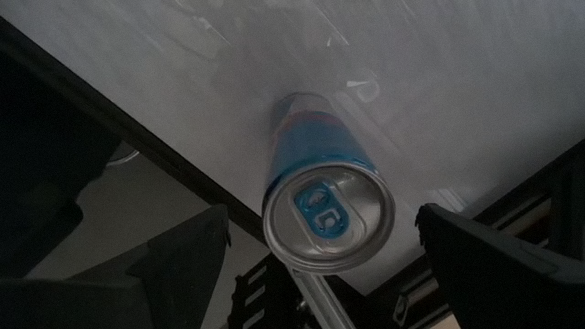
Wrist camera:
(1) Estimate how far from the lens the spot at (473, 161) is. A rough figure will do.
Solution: About 27cm
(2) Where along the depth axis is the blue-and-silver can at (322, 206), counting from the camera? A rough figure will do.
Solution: About 12cm
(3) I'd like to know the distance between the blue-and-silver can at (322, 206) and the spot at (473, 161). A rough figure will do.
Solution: About 22cm
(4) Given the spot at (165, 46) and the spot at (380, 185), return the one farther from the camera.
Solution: The spot at (165, 46)
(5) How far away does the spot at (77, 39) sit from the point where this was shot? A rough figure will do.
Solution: About 21cm
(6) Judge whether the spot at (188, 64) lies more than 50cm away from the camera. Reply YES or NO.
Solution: NO
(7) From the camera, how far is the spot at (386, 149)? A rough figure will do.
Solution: About 26cm
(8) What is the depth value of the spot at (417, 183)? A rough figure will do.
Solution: About 28cm
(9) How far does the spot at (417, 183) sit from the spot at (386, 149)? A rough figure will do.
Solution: About 5cm
